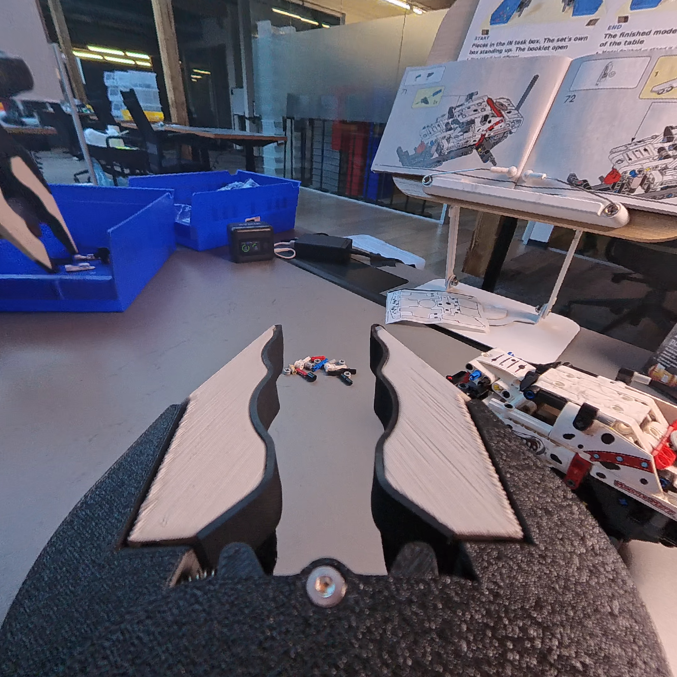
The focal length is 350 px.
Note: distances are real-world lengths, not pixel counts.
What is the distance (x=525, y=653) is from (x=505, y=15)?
0.563m

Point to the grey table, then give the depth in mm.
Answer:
(96, 399), 300 mm

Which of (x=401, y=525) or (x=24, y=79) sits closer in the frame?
(x=401, y=525)

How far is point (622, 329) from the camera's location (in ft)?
6.767

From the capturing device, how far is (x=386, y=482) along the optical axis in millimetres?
70

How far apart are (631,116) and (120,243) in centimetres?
53.7

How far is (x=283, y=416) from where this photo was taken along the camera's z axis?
0.299 metres

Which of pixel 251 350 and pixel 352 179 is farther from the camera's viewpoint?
pixel 352 179

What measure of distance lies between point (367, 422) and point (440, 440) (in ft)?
0.742

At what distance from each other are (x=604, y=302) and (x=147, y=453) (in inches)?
99.86

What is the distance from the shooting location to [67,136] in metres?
2.410

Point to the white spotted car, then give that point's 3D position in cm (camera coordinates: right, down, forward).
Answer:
(586, 434), at (14.0, 5.6, 19.6)

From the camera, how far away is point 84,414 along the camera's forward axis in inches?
11.17

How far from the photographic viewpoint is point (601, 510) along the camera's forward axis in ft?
0.719

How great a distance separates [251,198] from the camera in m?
0.701

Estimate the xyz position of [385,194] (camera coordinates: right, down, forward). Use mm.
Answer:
(622, -1917, 4925)

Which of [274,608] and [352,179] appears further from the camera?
[352,179]

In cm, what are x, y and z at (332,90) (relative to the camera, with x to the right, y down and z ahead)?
(-10.8, -321.7, 483.6)

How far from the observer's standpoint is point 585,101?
0.361 meters
